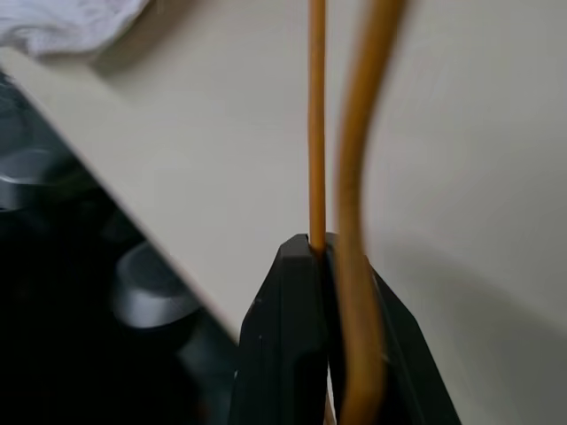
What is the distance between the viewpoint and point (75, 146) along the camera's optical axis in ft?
0.760

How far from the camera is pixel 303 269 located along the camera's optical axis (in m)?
0.074

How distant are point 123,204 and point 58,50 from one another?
0.402 ft

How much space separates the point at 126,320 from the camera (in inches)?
13.56

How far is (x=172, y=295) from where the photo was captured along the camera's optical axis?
1.113ft

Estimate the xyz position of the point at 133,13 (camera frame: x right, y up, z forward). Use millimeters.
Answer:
(-87, 119, 206)

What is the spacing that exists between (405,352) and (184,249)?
0.146m

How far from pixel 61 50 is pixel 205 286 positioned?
7.55 inches

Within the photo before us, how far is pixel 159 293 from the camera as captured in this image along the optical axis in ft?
1.105

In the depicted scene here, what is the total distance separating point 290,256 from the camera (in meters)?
0.077

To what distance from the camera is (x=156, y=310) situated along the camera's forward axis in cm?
33.8

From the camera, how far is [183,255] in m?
0.189

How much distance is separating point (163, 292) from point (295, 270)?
296mm

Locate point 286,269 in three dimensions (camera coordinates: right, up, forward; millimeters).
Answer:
(2, -12, 74)

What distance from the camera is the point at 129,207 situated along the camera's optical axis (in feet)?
0.682

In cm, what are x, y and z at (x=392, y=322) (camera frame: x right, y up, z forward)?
(2.2, -2.1, 6.7)
